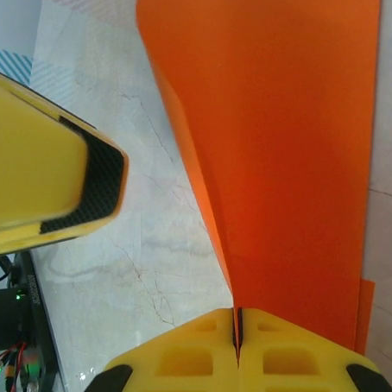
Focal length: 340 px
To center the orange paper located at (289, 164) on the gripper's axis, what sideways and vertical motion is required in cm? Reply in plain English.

Before approaching the orange paper located at (289, 164), the arm must first move 1.6 centimetres right and 3.6 centimetres up.

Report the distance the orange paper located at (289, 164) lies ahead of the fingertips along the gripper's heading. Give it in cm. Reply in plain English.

Moving straight along its axis, the tool tip reaches the level of the orange paper located at (289, 164) after 3.0 centimetres.

